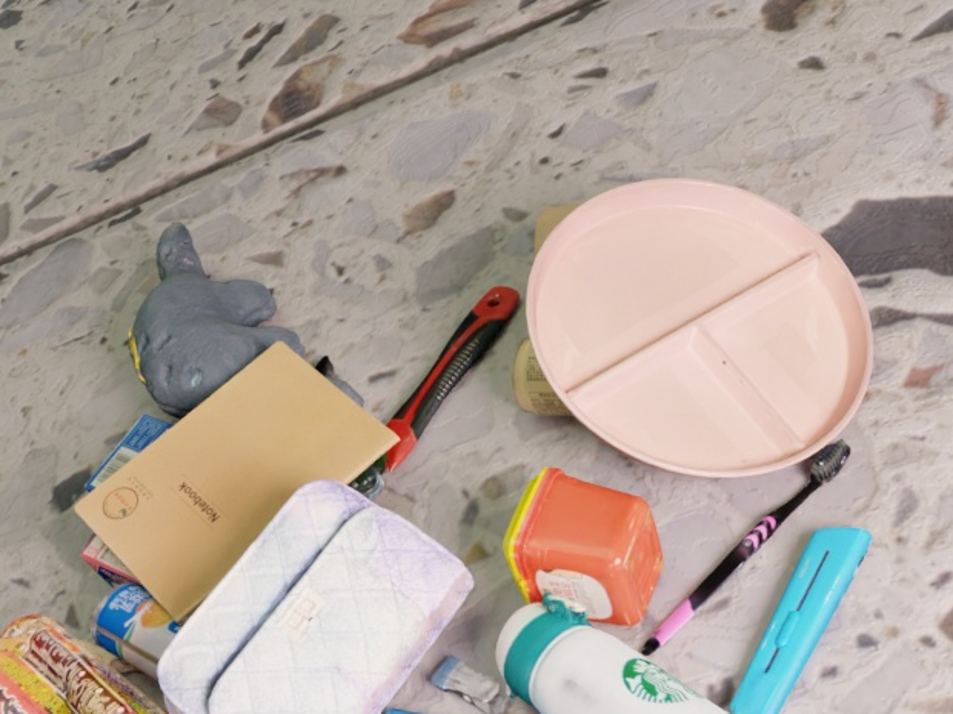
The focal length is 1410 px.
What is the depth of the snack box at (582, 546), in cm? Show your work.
Edges: (509, 523), (660, 575)
Physical size parallel to the image plane ~ 10.0 cm
Size in the image = sqrt((660 - 509)**2 + (575 - 523)**2) = 160 px
Depth = focal length * physical size / size in the image = 1410 * 10.0 / 160 = 88.1 cm
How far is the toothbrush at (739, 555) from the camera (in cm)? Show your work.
Edges: (846, 442), (640, 649)
Physical size parallel to the image plane ~ 18.2 cm
Size in the image = sqrt((846 - 640)**2 + (649 - 442)**2) = 292 px
Depth = focal length * physical size / size in the image = 1410 * 18.2 / 292 = 87.9 cm
